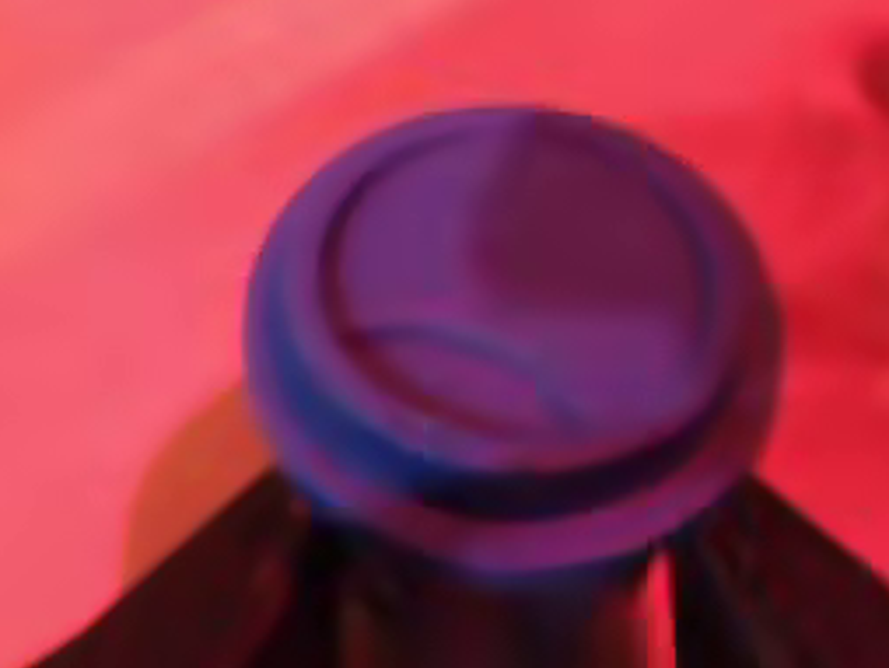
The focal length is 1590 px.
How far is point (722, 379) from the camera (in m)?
0.098
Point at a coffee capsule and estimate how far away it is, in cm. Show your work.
Position in the image: (509, 330)
Opposite edges: (315, 180), (669, 534)
Apparent size = sqrt((669 - 315)**2 + (534 - 180)**2) = 501 px
Real size ~ 3.2 cm
Depth = focal length * real size / apparent size = 1590 * 3.2 / 501 = 10.2 cm
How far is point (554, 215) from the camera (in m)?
0.105
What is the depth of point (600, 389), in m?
0.096
